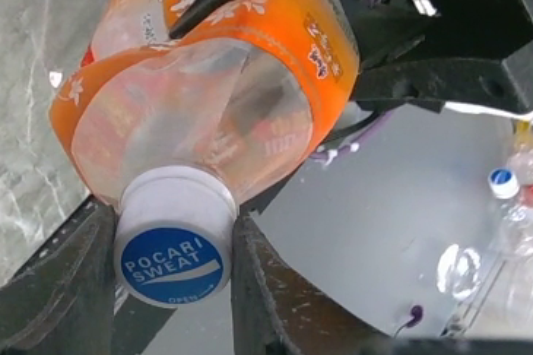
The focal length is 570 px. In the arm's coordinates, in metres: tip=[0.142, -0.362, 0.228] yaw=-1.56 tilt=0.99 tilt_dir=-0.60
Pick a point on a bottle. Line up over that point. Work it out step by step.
Bottle: at (177, 130)
Spot straight below the gripper: (179, 223)
Error right in the picture ≈ 0.009 m
Error up in the picture ≈ 0.022 m
Picture right, in the arm's axes = (cos(yaw), sin(yaw)) = (cos(-1.56), sin(-1.56)) = (0.011, -1.000)
Picture up, in the arm's axes = (-sin(yaw), cos(yaw)) = (1.000, 0.011)
Move = error right × picture right + error up × picture up = 0.009 × (0.011, -1.000) + 0.022 × (1.000, 0.011) = (0.022, -0.009) m
New position = tip + move = (0.142, -0.362) + (0.022, -0.009) = (0.164, -0.371) m
Length of the move = √(0.022² + (-0.009)²) = 0.024 m
Lined up to begin with (within 0.02 m)? 0.024 ≥ 0.02, so no
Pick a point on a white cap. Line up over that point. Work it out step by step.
White cap: at (177, 209)
Spot straight below the gripper: (179, 223)
Error right in the picture ≈ -0.010 m
Error up in the picture ≈ 0.007 m
Picture right, in the arm's axes = (cos(yaw), sin(yaw)) = (cos(-1.56), sin(-1.56)) = (0.011, -1.000)
Picture up, in the arm's axes = (-sin(yaw), cos(yaw)) = (1.000, 0.011)
Move = error right × picture right + error up × picture up = -0.010 × (0.011, -1.000) + 0.007 × (1.000, 0.011) = (0.007, 0.010) m
New position = tip + move = (0.142, -0.362) + (0.007, 0.010) = (0.149, -0.352) m
Length of the move = √(0.007² + 0.010²) = 0.012 m
Lined up to begin with (within 0.02 m)? 0.012 < 0.02, so yes
